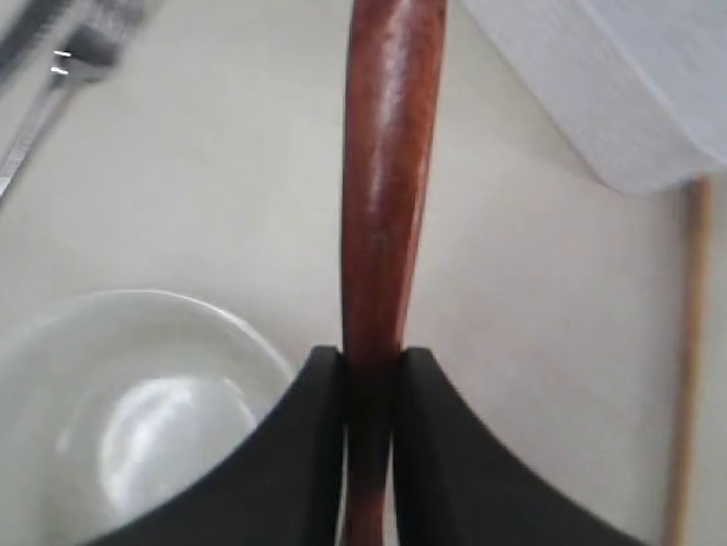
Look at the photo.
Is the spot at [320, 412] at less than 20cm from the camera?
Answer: yes
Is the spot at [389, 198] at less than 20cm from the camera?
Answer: yes
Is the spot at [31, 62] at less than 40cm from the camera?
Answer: yes
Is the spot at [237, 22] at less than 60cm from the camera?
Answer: yes
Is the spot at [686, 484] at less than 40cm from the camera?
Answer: yes
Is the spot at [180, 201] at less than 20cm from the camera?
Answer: no
